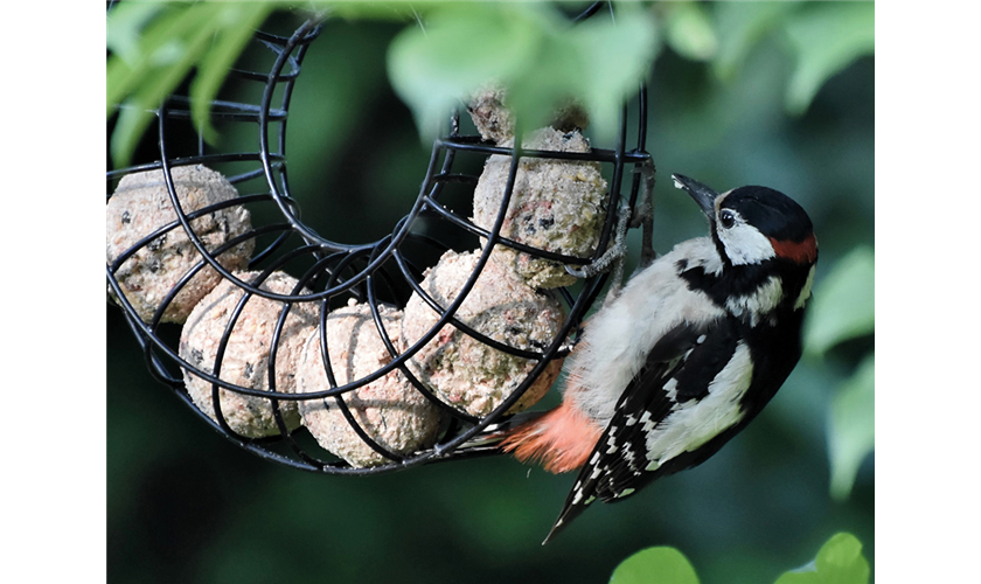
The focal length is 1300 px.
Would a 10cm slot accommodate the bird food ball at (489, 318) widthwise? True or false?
true
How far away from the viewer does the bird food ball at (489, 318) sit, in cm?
about 46.6cm
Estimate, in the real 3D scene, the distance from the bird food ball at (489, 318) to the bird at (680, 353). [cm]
about 9.4cm
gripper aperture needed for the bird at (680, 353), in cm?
about 7.3cm
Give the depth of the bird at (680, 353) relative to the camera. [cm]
about 51.9cm
